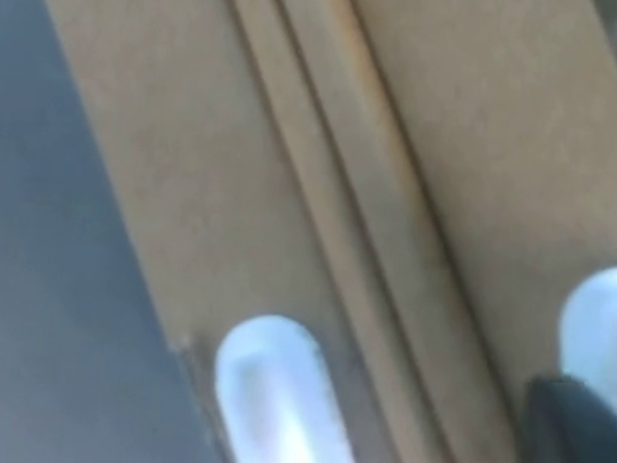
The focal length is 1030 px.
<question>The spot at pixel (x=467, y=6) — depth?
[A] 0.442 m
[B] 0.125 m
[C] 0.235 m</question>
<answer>B</answer>
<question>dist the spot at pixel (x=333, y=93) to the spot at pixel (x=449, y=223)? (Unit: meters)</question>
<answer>0.022 m</answer>
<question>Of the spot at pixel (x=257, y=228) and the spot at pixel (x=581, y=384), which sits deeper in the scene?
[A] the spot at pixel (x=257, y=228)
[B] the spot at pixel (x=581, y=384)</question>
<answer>A</answer>
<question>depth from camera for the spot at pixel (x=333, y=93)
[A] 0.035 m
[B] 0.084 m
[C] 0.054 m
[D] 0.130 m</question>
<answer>D</answer>
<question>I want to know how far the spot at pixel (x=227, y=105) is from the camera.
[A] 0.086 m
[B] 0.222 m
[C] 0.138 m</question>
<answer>C</answer>
